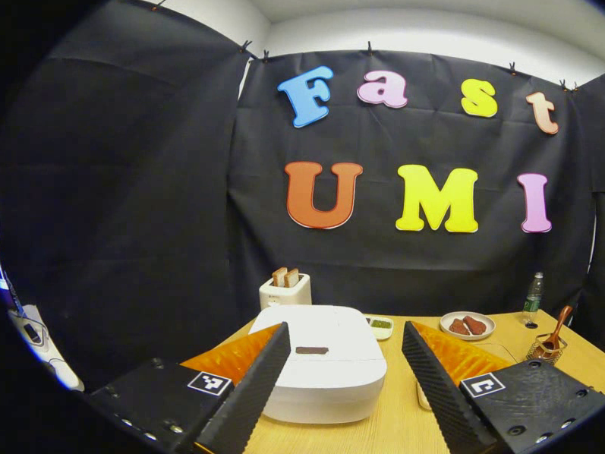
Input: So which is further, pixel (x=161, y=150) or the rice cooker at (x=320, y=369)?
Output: Pixel (x=161, y=150)
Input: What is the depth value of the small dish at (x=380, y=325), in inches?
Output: 27.0 inches
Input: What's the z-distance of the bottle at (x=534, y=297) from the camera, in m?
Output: 0.477 meters
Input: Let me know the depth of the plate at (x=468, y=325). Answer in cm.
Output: 58.4 centimeters
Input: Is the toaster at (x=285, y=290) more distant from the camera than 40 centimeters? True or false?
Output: True
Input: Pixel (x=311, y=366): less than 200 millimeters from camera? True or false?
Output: False
